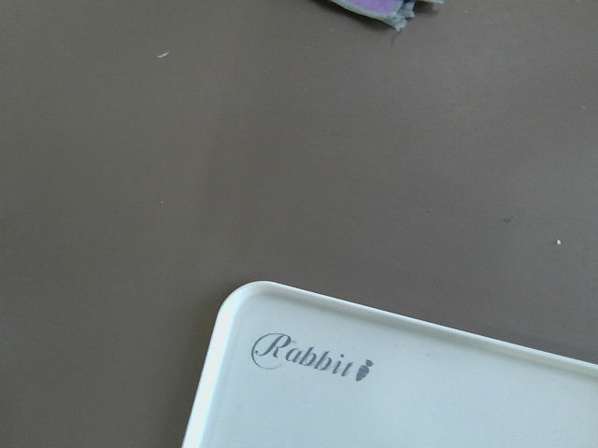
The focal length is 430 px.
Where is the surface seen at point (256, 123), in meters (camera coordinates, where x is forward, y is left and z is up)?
(0.342, 0.035, 0.079)

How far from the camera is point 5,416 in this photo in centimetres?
33.8

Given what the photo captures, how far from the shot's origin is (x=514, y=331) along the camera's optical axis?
30.1 cm

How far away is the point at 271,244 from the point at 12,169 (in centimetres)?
23.2

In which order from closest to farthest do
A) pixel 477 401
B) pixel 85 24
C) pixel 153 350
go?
pixel 477 401 → pixel 153 350 → pixel 85 24

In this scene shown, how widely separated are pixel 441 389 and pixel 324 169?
0.587 ft

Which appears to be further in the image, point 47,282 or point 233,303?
point 47,282

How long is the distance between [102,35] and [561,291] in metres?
0.414

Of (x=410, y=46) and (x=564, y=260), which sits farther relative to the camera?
(x=410, y=46)

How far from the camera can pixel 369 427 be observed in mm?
303

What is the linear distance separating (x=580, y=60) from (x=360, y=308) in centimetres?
24.5

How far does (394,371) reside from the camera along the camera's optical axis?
30.5 centimetres

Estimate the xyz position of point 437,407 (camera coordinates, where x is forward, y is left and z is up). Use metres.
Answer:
(0.299, -0.095, -0.128)

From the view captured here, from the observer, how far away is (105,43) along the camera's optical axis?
0.368 metres

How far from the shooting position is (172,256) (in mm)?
338

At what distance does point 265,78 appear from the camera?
34.6 centimetres

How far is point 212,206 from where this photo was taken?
1.111ft

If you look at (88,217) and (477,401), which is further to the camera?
(88,217)

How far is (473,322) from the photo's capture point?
30.5 cm

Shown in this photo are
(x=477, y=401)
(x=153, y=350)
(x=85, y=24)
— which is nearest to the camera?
(x=477, y=401)

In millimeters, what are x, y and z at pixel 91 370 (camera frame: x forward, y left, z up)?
(334, 162, -114)

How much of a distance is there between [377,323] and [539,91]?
0.686 ft

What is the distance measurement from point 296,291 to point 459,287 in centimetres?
11.6
